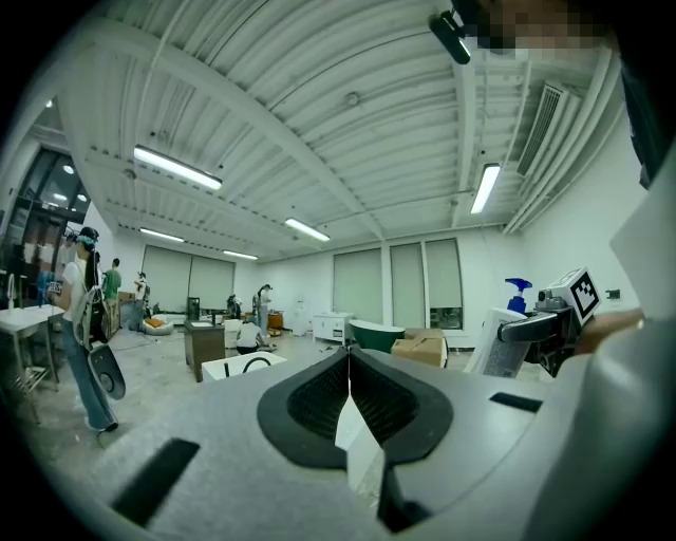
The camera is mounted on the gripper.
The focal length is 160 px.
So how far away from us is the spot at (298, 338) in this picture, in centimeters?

It's 429 cm away.

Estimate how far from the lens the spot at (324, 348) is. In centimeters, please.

Around 356 cm.

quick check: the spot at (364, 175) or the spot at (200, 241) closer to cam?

Closer: the spot at (364, 175)

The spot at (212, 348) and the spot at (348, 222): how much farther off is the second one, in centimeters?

176 cm.

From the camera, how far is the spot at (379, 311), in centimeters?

That's 402 cm.

